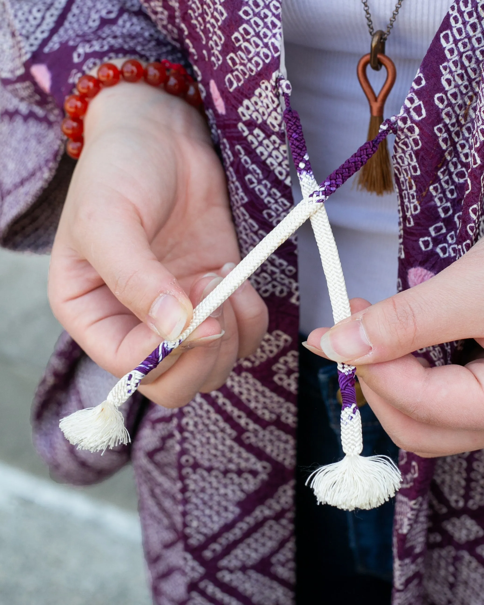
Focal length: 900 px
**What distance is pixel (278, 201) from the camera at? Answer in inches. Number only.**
14.9

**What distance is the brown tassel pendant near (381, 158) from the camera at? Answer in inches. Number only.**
14.6

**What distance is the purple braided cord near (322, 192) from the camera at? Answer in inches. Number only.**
13.4

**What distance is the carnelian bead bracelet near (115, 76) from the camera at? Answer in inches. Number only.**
16.6

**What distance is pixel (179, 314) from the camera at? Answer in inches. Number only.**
13.1

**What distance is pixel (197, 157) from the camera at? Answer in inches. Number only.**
16.2

